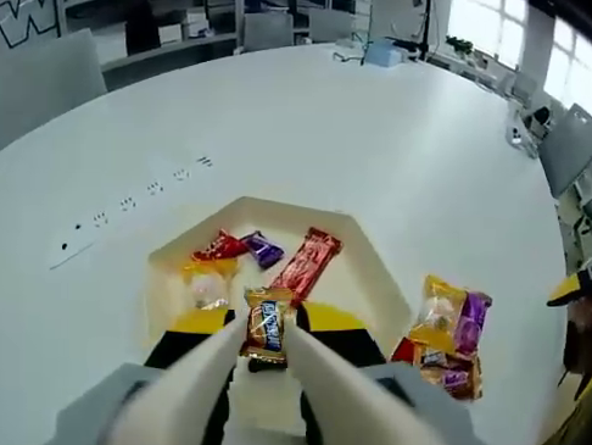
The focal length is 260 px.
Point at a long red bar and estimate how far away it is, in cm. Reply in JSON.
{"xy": [306, 263], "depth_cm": 21.0}
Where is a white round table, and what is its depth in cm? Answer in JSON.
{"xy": [356, 132], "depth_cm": 42.7}
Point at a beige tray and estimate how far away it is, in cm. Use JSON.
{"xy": [370, 254], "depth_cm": 20.5}
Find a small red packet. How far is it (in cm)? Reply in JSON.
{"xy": [219, 248], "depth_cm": 22.4}
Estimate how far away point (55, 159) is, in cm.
38.7
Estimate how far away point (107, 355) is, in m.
0.155
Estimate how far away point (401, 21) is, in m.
2.965
